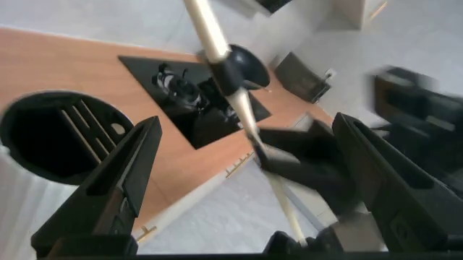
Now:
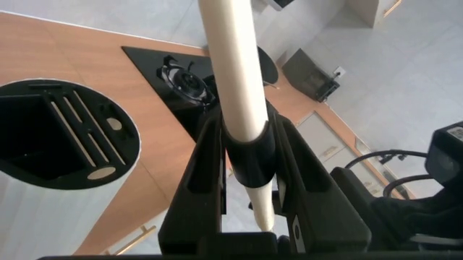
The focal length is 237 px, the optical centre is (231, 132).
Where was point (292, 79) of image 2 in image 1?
[284, 82]
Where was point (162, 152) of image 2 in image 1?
[161, 155]
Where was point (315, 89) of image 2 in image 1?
[307, 91]
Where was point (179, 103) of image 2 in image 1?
[174, 109]
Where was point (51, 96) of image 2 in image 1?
[62, 105]
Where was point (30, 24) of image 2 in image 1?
[31, 38]
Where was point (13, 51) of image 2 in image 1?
[18, 64]
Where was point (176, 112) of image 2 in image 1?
[172, 117]
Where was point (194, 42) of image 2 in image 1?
[187, 49]
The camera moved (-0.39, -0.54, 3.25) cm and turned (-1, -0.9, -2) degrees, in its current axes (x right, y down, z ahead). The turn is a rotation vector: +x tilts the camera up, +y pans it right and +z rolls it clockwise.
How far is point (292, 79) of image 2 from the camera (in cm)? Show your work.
Match in image 1: (284, 82)
Lens distortion: small
Without the rotation = (284, 82) rotated by (1, 0.9, 2) degrees = (290, 79)
Parallax in x = 290 - 292 = -2 px, too small to triangulate
Estimated depth: about 171.4 cm
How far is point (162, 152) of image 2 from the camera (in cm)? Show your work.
Match in image 1: (161, 155)
Lens distortion: small
Without the rotation = (161, 155) rotated by (1, 0.9, 2) degrees = (164, 148)
Parallax in y = 148 - 152 = -4 px, too small to triangulate
Estimated depth: about 53.8 cm
